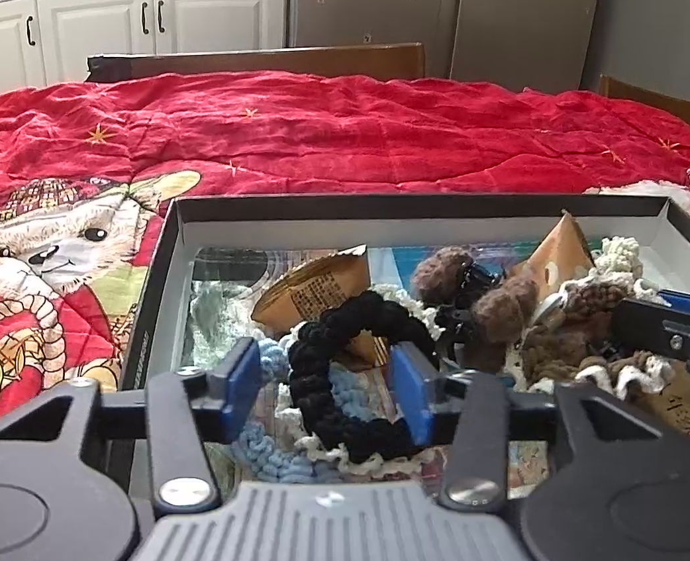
**Question:** What depth does the camera see point column 89, row 232 at? In cm, please. Leave out the unit.
**Answer:** 26.9

**Question:** Find the depth of point column 103, row 203. In cm, please. Leave out the unit.
**Answer:** 29.4

**Question:** Determine whether point column 71, row 143 is positioned at a distance of less than 69 cm from the camera. Yes or no?
**Answer:** yes

**Question:** Of point column 563, row 42 and point column 618, row 368, which has the smaller depth?
**Answer:** point column 618, row 368

